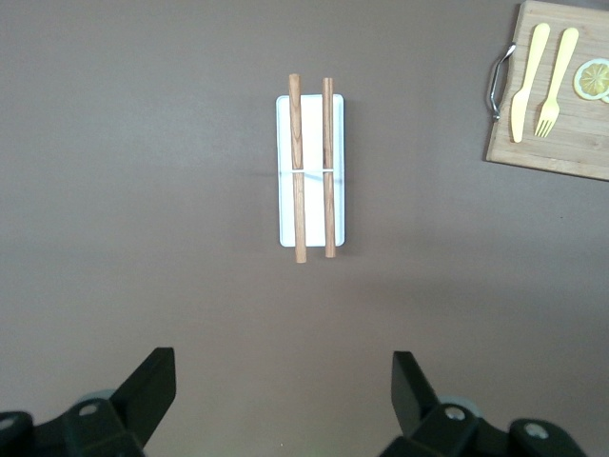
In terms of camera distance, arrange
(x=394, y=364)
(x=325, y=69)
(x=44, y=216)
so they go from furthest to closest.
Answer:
(x=44, y=216) > (x=325, y=69) > (x=394, y=364)

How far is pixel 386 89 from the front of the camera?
57.9 cm

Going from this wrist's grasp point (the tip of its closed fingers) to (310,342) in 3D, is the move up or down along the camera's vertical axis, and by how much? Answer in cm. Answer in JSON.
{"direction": "down", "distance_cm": 12.7}

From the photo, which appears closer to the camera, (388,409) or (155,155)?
(155,155)

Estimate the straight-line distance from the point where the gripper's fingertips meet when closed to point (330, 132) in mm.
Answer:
386

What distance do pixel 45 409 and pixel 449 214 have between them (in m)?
0.794

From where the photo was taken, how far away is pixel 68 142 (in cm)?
60.0

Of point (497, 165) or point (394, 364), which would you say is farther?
point (497, 165)

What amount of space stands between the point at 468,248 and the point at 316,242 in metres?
0.255

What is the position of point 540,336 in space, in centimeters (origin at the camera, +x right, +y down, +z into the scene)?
(40.0, 17.8, 62.7)

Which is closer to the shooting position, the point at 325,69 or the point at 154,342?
the point at 325,69

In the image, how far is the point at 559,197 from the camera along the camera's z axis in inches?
23.42

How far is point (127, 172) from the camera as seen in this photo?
0.605m

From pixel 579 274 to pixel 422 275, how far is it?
0.865 ft

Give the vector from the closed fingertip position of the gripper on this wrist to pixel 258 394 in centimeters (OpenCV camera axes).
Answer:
(-7.7, 22.5, 48.8)

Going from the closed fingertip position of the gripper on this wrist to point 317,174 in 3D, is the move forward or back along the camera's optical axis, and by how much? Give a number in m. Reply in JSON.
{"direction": "forward", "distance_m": 0.395}

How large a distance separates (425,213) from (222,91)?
0.382 meters

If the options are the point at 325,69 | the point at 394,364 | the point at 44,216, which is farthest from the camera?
the point at 44,216

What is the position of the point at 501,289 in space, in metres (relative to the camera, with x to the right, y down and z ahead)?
(0.328, 0.097, 0.618)

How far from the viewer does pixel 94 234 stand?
62.0 cm

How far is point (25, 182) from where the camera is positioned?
610mm

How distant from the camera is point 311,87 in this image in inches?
22.87

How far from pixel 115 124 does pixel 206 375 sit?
1.485 ft

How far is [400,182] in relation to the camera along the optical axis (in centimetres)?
59.8

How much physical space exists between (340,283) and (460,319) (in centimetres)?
21.4

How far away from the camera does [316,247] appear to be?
2.018 ft

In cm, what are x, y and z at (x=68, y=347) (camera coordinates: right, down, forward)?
(-42.5, 20.5, 64.8)
